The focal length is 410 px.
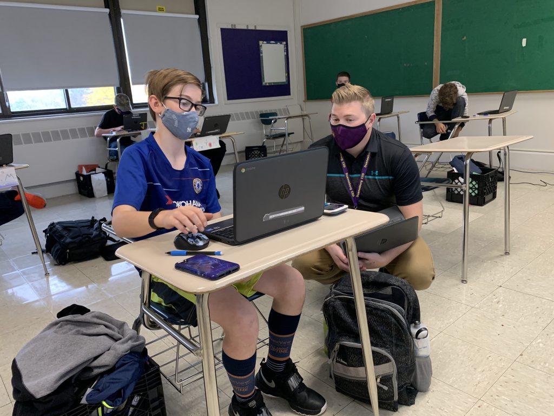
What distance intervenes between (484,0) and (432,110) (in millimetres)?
1503

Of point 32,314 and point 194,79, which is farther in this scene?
point 32,314

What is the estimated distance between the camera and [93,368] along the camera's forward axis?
1169mm

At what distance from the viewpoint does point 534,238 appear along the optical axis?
9.40 feet

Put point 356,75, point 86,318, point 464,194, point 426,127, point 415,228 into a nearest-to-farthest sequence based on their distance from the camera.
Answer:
point 86,318
point 415,228
point 464,194
point 426,127
point 356,75

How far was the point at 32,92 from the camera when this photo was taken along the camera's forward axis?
5.14 metres

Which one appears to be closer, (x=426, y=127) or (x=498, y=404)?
(x=498, y=404)

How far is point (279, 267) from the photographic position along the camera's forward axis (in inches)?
55.0

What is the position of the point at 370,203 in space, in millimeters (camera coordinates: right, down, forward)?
(413, -20, 1832)

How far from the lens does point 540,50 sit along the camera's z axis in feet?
15.7

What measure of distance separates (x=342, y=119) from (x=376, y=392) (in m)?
1.03

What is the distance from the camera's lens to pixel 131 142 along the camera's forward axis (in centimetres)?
512

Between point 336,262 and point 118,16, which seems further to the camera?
point 118,16

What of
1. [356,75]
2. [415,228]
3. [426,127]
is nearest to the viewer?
[415,228]

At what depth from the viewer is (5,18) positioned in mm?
4691

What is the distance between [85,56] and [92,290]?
394cm

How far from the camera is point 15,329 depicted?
2.14 m

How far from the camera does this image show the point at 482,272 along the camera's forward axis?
7.94 feet

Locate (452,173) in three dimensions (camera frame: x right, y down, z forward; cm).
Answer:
(149, -29, 353)

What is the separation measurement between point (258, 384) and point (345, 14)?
21.2ft

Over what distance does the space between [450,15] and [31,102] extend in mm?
5477

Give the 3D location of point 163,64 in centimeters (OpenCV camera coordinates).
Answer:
(-167, -211, 611)

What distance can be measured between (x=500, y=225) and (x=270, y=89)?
5080 mm
